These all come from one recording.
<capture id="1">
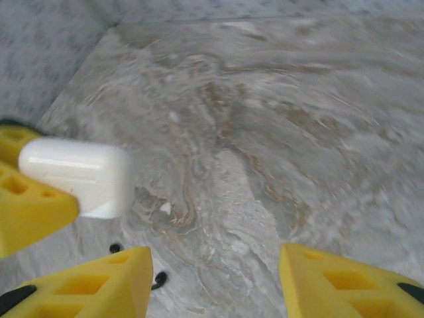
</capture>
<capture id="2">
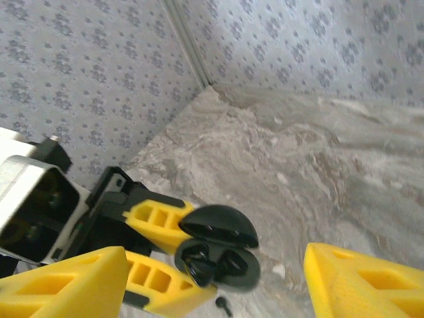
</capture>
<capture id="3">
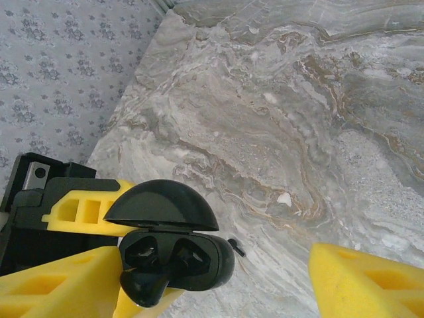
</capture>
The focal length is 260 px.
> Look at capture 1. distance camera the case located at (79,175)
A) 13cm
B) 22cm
A
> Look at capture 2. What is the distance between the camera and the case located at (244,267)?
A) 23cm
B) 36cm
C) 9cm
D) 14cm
D
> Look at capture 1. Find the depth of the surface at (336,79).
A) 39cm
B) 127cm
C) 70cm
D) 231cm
A
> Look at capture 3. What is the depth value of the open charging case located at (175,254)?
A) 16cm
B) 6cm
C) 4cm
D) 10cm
D
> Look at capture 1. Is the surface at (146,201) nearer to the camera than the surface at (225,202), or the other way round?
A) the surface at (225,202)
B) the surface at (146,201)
A
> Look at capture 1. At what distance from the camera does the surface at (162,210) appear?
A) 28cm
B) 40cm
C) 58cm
B
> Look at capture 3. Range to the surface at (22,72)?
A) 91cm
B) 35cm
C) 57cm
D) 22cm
C
